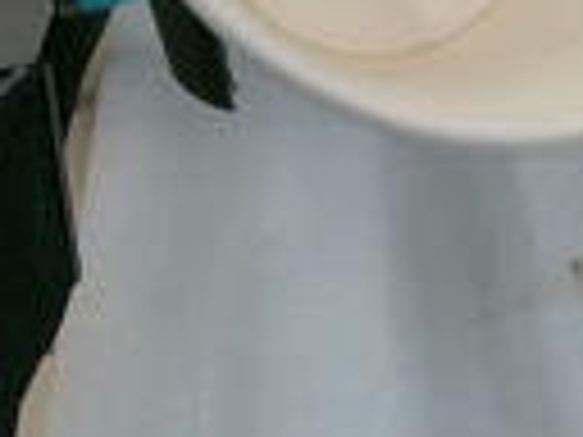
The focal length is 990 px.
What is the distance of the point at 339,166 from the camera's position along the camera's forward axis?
11.80 inches

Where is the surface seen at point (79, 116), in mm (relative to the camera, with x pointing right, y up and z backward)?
(-74, 37, -357)

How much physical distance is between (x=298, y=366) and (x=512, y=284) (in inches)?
2.28

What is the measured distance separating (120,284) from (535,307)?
11.8cm

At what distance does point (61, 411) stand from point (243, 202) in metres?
0.080

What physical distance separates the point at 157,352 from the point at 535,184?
0.112 m

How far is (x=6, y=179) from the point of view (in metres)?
0.091

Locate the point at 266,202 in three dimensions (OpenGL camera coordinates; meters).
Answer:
(-0.007, 0.005, -0.297)

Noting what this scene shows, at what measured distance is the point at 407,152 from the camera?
0.973 ft

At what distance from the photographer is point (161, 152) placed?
328 mm

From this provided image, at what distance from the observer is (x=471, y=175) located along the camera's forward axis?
0.281m

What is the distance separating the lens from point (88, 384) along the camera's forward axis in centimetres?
26.6

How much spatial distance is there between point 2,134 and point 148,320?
0.619 ft

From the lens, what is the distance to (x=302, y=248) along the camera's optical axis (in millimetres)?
280

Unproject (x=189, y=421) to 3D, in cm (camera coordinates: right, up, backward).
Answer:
(-2.4, -4.9, -24.8)

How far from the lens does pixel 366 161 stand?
11.71 inches

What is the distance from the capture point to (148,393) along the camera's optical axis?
0.257 metres
